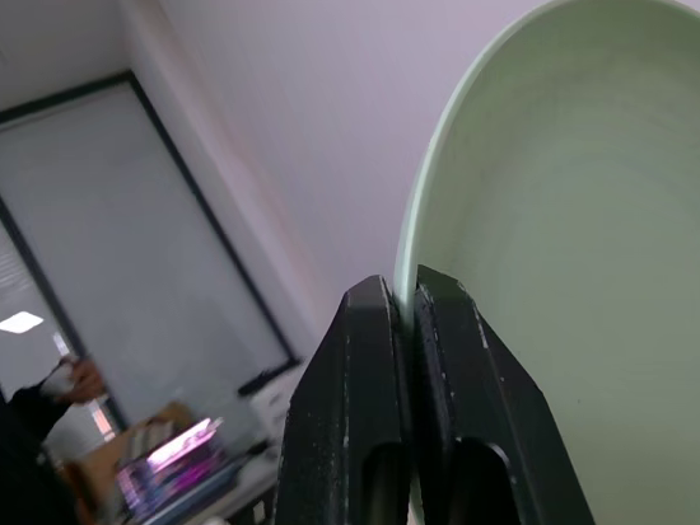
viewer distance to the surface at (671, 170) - 151 mm
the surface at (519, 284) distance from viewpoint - 125 mm
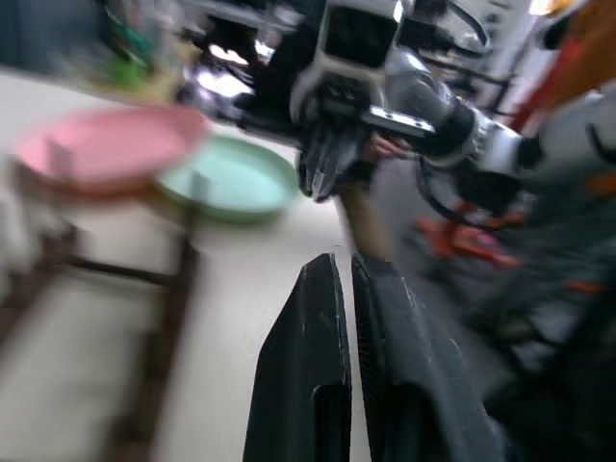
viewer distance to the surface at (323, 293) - 76 mm
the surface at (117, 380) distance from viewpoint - 236 mm
